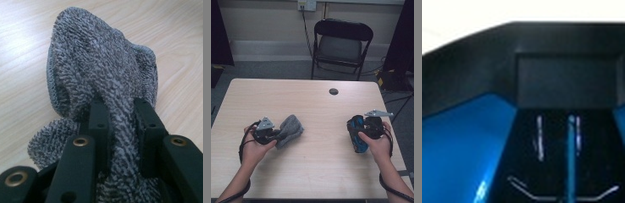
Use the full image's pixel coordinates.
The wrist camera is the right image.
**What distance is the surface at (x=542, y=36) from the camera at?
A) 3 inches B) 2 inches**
A)

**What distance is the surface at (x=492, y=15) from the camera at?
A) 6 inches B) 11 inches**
B)

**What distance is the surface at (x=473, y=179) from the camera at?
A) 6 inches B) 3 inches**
B)

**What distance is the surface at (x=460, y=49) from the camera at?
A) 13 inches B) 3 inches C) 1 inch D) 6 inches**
B)

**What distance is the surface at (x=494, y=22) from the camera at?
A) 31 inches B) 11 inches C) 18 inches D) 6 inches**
B)

